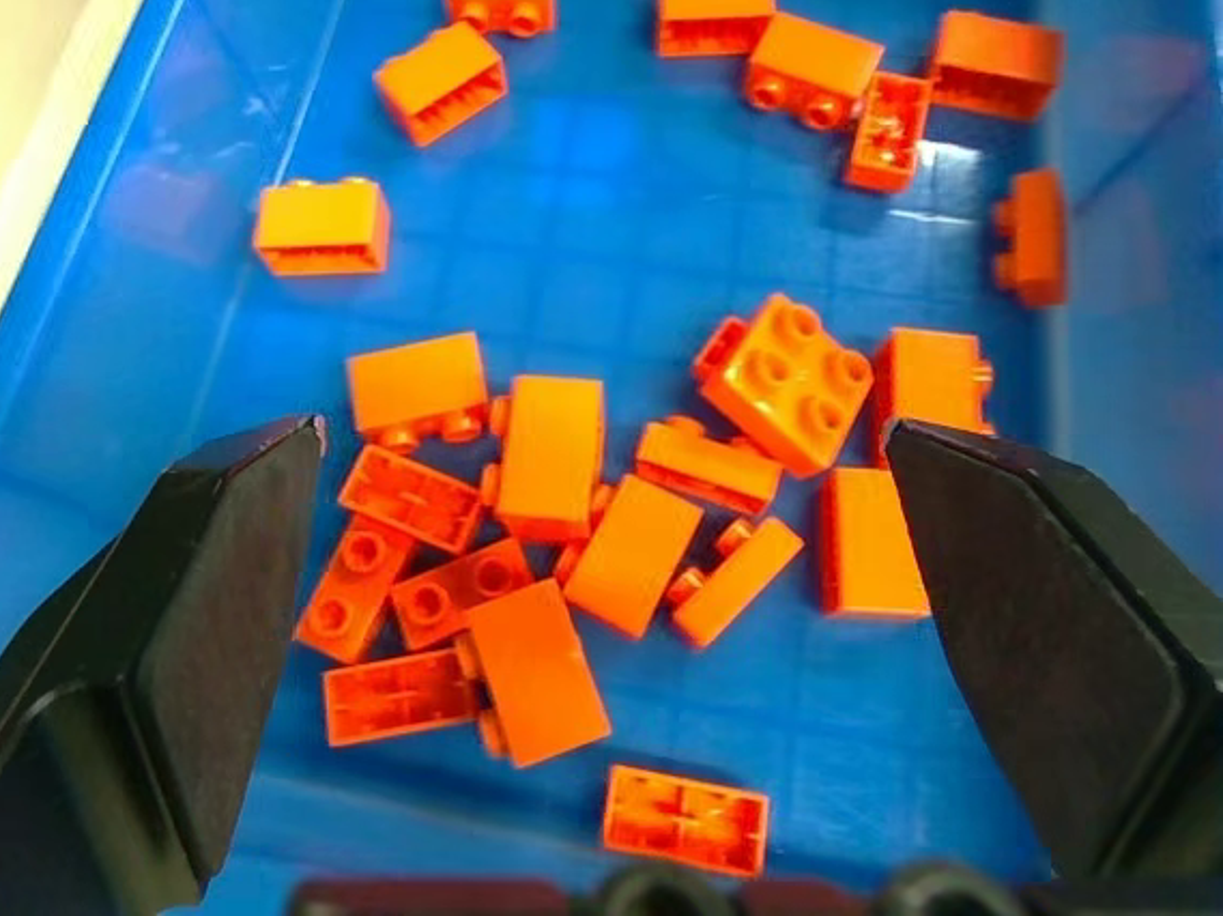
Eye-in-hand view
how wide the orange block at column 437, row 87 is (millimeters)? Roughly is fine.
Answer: 32 mm
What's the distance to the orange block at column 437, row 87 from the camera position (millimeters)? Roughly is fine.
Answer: 225 mm
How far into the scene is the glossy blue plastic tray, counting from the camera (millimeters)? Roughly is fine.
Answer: 220 mm
